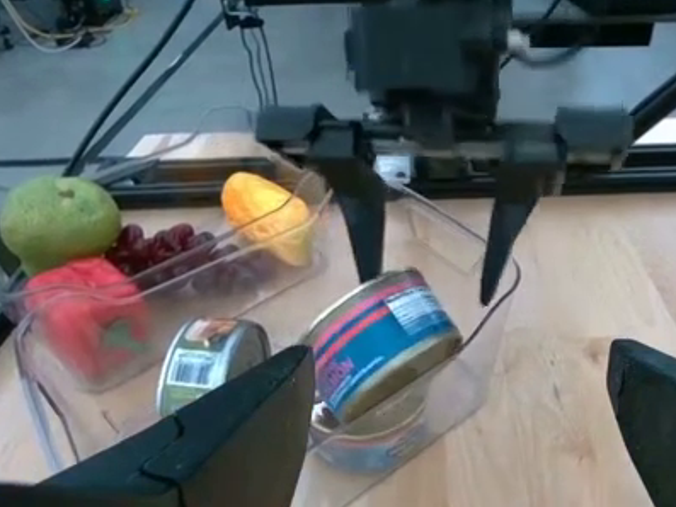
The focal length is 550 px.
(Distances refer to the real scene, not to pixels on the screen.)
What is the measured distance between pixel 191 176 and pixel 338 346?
418 millimetres

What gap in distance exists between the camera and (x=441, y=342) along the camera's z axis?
0.265 meters

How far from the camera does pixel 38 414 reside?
15.95 inches

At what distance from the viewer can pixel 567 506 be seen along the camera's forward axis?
0.984ft

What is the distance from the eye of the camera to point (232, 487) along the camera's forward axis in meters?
0.071

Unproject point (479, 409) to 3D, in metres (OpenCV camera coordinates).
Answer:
(0.095, 0.105, 0.360)

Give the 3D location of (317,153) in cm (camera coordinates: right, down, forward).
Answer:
(-0.9, -4.7, 26.4)

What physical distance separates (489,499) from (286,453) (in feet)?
0.869

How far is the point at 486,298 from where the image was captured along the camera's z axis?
0.865 feet

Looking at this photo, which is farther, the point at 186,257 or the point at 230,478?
the point at 186,257

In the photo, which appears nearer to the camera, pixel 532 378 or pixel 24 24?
pixel 532 378

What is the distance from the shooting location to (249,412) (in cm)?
7.7

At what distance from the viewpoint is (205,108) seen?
2.959 metres

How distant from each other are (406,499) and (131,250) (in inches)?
11.41

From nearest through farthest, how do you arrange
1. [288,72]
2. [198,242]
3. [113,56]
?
[198,242] < [288,72] < [113,56]

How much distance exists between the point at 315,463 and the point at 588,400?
0.186 metres

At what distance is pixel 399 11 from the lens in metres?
0.211

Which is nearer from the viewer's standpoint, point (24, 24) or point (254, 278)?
point (254, 278)

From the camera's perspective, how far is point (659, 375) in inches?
3.21

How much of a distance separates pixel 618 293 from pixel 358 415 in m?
0.276

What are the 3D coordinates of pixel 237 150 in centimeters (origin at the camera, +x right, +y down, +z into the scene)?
(-11.5, -12.0, 66.8)

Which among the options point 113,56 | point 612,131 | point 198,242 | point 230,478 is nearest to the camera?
point 230,478

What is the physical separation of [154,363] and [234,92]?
285.3 cm
